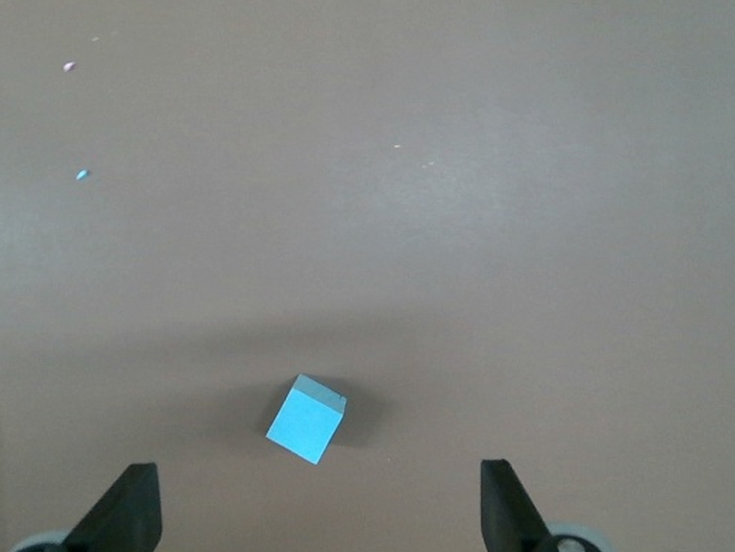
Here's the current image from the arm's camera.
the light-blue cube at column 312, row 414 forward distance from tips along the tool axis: 14 in
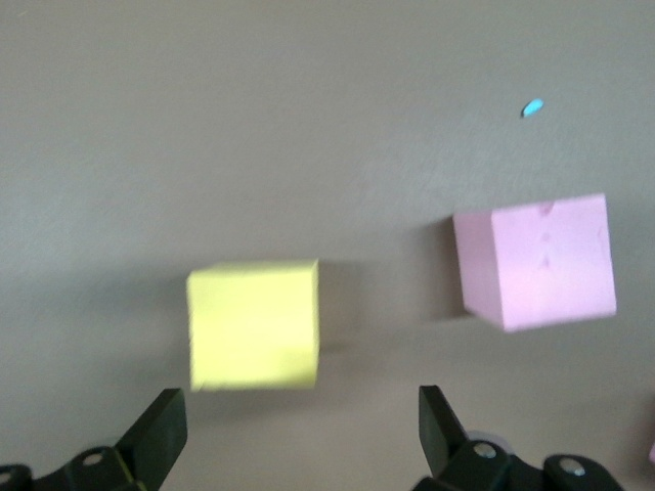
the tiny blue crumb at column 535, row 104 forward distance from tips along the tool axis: 4 in
